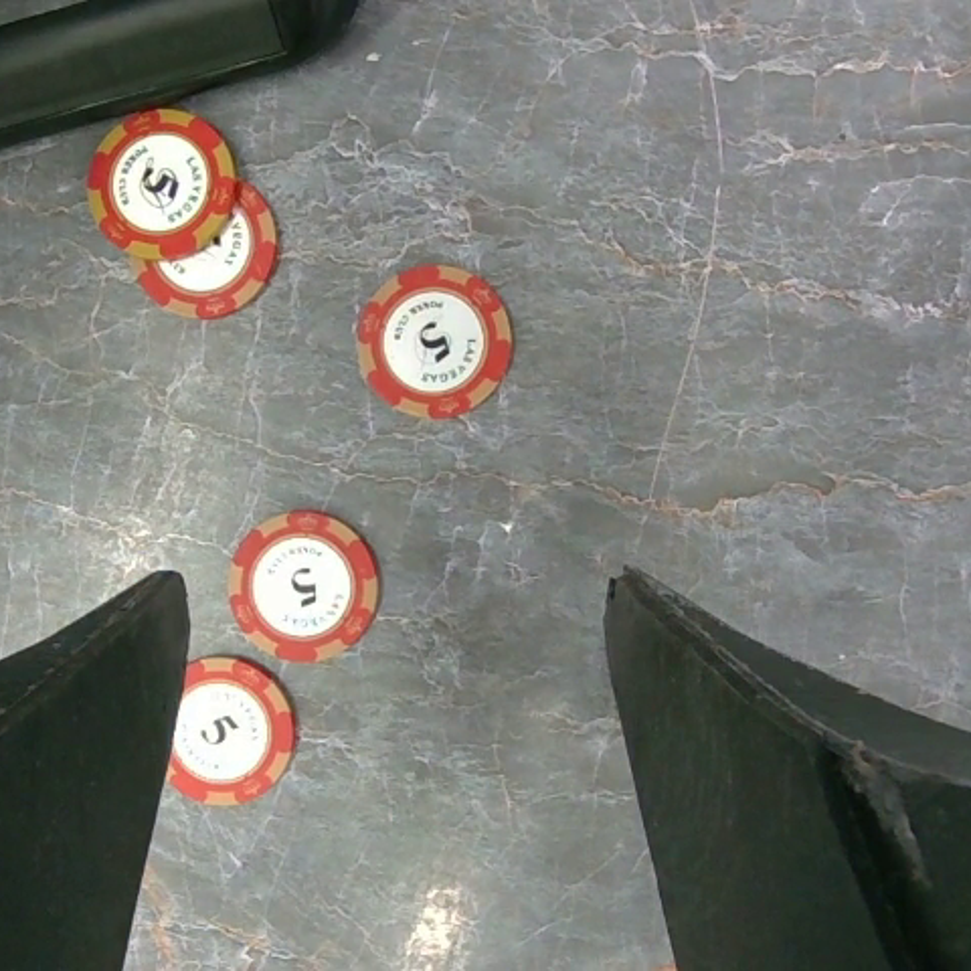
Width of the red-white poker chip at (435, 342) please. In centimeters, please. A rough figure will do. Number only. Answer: 4
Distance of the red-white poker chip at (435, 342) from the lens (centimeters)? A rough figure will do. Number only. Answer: 23
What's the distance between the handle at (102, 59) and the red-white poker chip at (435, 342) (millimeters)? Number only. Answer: 108
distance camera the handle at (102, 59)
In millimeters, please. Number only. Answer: 215
